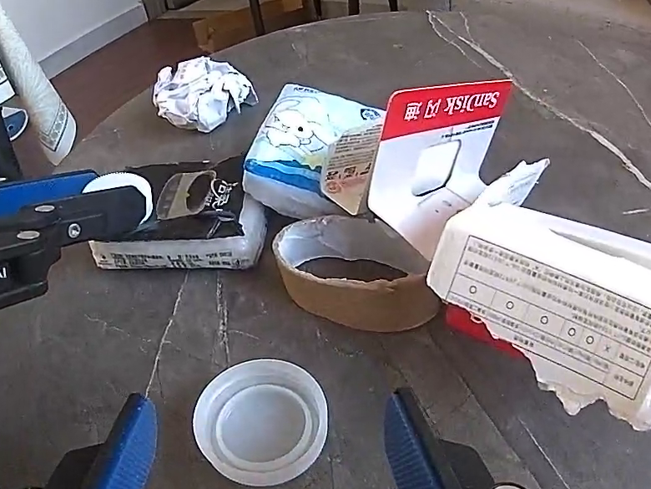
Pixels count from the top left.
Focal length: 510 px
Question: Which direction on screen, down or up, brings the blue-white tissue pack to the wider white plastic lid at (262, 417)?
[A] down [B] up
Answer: [A]

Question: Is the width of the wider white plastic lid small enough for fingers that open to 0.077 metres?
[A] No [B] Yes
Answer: [B]

